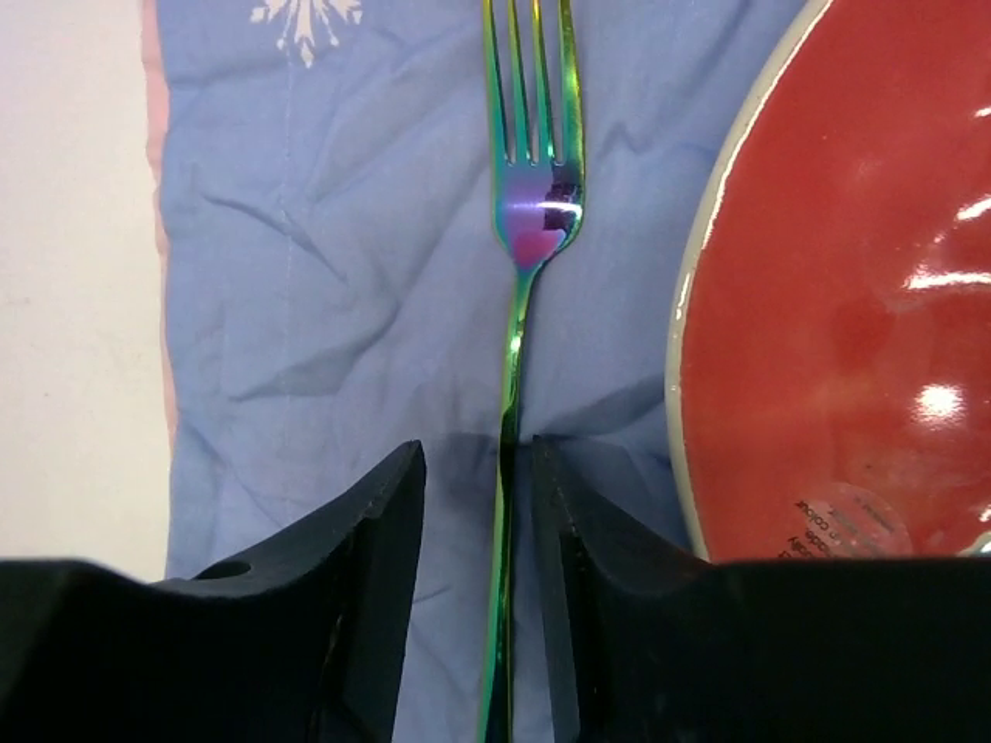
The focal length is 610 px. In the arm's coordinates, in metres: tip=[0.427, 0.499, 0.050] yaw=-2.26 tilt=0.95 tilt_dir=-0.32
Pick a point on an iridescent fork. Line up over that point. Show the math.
Iridescent fork: pixel (519, 310)
Going straight down, the gripper lands at: (485, 452)
Gap right in the picture ≈ 0.011 m
Gap up in the picture ≈ 0.034 m
Picture right, in the arm's axes = (cos(yaw), sin(yaw)) = (cos(-2.26), sin(-2.26)) = (-0.636, -0.772)
Picture up, in the arm's axes = (-sin(yaw), cos(yaw)) = (0.772, -0.636)
Move = gap right * picture right + gap up * picture up = 0.011 * (-0.636, -0.772) + 0.034 * (0.772, -0.636) = (0.019, -0.030) m
Goal = tip + move = (0.427, 0.499) + (0.019, -0.030) = (0.446, 0.469) m
Distance to move = sqrt(0.019^2 + (-0.030)^2) = 0.036 m
Lined up before the move (within 0.02 m)? 0.036 >= 0.02, so no
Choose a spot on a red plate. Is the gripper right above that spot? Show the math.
Red plate: pixel (836, 310)
Going straight down, the gripper lands at: (485, 452)
Gap right in the picture ≈ 0.077 m
Gap up in the picture ≈ 0.031 m
Picture right, in the arm's axes = (cos(yaw), sin(yaw)) = (cos(-2.26), sin(-2.26)) = (-0.636, -0.772)
Picture up, in the arm's axes = (-sin(yaw), cos(yaw)) = (0.772, -0.636)
Move = gap right * picture right + gap up * picture up = 0.077 * (-0.636, -0.772) + 0.031 * (0.772, -0.636) = (-0.025, -0.079) m
Goal = tip + move = (0.427, 0.499) + (-0.025, -0.079) = (0.402, 0.420) m
Distance to move = sqrt((-0.025)^2 + (-0.079)^2) = 0.083 m
Lined up (within 0.02 m)? 0.083 >= 0.02, so no
